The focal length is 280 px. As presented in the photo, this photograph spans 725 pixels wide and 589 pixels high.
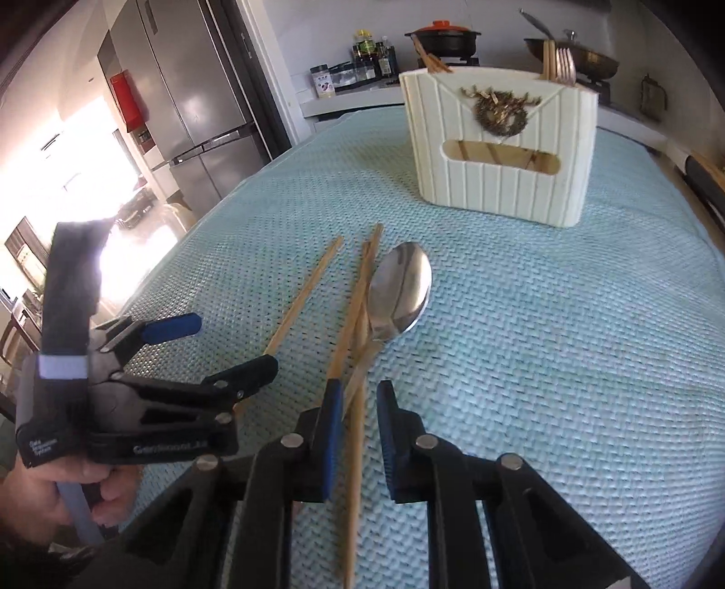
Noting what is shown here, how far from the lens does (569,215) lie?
0.564ft

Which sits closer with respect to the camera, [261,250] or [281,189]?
[261,250]

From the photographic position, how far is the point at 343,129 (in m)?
0.499

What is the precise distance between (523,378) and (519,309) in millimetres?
48

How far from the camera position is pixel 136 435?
7.6 centimetres

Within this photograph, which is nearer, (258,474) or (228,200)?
(258,474)

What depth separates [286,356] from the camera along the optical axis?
174 millimetres

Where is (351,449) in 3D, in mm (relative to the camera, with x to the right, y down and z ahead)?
(-3, 67, 126)

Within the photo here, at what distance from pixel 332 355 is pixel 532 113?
216mm

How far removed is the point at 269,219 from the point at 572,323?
0.313 m

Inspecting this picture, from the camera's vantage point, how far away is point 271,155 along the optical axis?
0.785 m

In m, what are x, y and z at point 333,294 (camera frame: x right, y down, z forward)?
(-0.018, -0.013, 0.199)

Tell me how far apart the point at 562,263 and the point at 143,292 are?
0.459 m

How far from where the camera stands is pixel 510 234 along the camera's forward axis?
0.194 m

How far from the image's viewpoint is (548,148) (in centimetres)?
14.0

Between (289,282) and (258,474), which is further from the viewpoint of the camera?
(289,282)

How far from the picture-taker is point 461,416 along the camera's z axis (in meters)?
0.125
